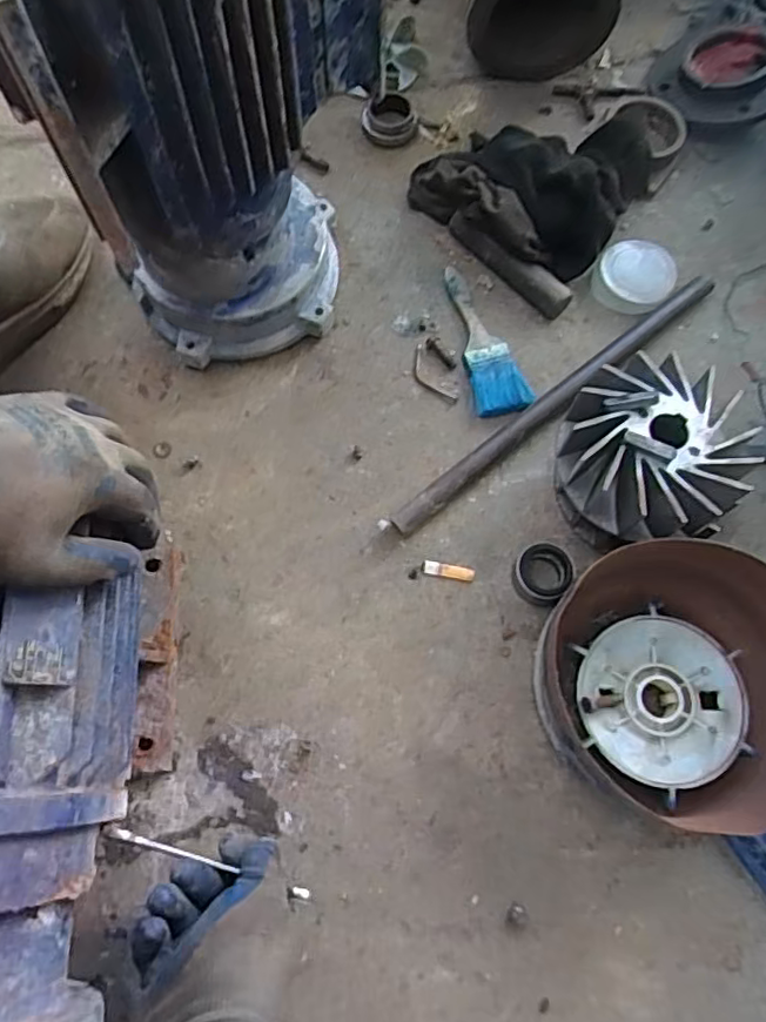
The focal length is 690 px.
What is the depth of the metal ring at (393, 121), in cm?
71.2
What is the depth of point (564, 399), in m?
0.607
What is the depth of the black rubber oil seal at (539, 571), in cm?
55.6
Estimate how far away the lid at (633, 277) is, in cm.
66.1
